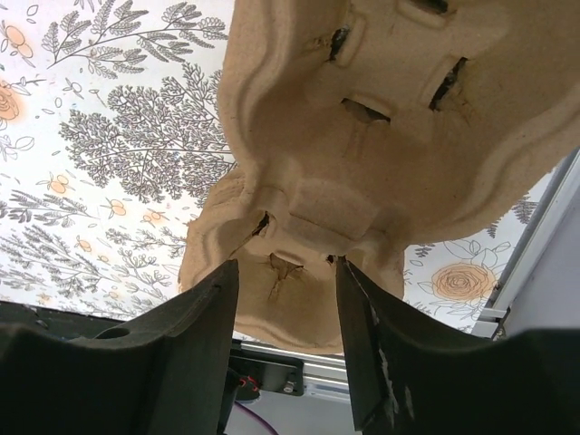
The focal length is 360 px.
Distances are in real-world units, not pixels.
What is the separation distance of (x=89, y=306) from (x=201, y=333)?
349 millimetres

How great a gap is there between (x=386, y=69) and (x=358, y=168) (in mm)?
40

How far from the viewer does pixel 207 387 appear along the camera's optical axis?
0.10 metres

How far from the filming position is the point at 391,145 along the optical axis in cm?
14.8

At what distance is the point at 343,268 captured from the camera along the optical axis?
13.2 cm

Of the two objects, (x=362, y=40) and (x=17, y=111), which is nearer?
(x=362, y=40)

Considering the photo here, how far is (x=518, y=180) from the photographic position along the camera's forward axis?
11.1 centimetres

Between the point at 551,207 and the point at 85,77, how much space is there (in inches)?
11.19

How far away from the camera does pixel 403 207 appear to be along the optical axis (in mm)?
142

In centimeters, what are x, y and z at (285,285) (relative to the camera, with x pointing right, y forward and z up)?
(-0.3, 21.9, -4.0)

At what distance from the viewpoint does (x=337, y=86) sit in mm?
144

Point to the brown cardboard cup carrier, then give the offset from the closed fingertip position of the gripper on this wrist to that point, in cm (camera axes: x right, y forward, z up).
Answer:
[362,137], offset (3.1, -0.3, 5.4)

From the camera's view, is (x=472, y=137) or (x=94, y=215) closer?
(x=472, y=137)

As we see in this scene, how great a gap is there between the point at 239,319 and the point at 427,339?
0.509 feet

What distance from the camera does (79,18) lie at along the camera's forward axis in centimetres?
17.9

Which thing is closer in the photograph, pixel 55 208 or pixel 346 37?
pixel 346 37

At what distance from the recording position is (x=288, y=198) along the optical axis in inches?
5.76

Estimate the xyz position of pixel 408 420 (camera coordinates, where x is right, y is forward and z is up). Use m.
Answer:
(0.022, 0.065, -0.037)
